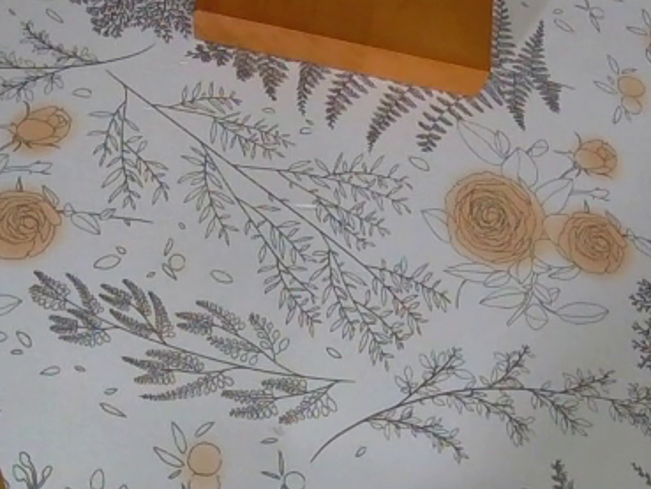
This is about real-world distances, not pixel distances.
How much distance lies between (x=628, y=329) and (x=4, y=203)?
233 mm

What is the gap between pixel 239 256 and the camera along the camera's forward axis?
0.813 ft

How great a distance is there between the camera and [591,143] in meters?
0.289

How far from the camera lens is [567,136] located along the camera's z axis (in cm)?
28.8

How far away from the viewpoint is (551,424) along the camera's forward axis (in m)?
0.240

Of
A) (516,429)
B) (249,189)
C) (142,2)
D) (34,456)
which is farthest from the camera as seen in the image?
(142,2)

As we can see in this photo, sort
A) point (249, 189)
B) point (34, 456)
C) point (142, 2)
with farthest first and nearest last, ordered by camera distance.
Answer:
point (142, 2)
point (249, 189)
point (34, 456)

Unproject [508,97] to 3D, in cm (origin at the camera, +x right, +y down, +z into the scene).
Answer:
(7.8, -6.3, 29.1)

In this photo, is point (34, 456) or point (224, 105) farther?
point (224, 105)

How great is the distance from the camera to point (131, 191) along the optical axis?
0.826ft

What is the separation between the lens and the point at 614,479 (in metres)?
0.236

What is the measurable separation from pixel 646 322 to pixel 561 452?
6.3cm

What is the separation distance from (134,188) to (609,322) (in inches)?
7.25

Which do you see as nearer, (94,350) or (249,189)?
(94,350)

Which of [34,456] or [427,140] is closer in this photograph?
[34,456]

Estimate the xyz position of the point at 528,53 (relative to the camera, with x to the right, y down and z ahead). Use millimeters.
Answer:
(90, -85, 303)

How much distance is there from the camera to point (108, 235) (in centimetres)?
24.4

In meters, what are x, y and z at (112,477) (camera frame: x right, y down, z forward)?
(-0.066, 0.072, 0.215)

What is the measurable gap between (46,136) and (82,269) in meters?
0.055

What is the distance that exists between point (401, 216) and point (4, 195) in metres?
0.145

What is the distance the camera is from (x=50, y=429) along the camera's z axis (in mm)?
217

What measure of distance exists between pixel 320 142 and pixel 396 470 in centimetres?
12.5

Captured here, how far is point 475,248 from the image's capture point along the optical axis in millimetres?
262
